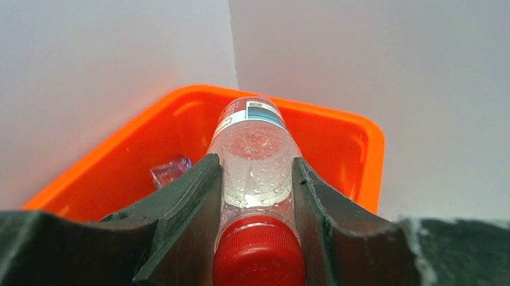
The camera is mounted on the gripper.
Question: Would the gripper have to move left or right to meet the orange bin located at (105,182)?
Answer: left

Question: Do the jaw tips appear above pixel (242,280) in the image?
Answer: Yes

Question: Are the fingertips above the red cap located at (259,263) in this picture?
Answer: Yes

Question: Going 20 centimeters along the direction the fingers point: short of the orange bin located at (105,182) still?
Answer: No

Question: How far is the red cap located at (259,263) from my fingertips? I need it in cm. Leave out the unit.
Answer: 6

